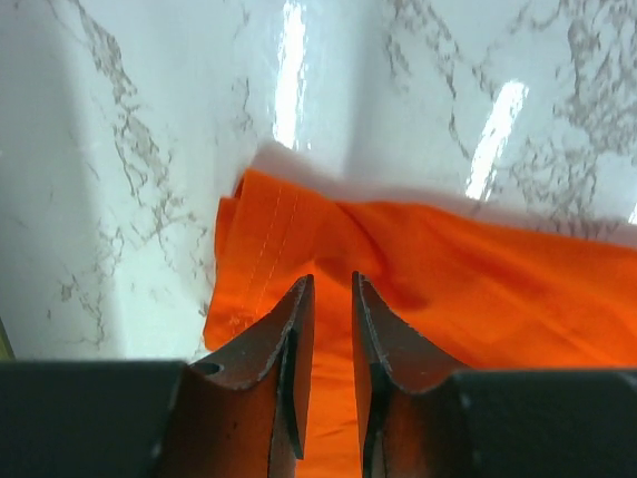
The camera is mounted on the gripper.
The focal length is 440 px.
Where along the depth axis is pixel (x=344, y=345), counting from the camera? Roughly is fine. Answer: 0.19 metres
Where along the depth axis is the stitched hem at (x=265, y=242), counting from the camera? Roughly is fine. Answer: 0.17 metres
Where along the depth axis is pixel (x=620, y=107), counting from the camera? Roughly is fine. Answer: 0.13 metres
